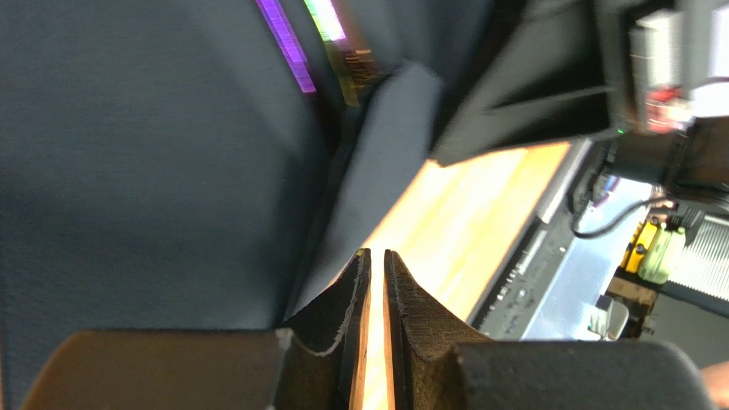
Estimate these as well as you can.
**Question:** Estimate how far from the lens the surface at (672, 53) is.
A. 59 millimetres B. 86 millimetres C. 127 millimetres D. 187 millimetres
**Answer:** C

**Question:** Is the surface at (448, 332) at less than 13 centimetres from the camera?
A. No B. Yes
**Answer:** B

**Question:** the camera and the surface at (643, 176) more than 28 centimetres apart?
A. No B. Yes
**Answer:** B

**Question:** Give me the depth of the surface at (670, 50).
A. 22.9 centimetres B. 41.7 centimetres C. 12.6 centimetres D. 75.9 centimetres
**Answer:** C

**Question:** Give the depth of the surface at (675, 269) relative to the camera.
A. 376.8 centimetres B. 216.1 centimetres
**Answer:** A

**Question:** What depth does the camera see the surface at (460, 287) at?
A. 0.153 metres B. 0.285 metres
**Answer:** B

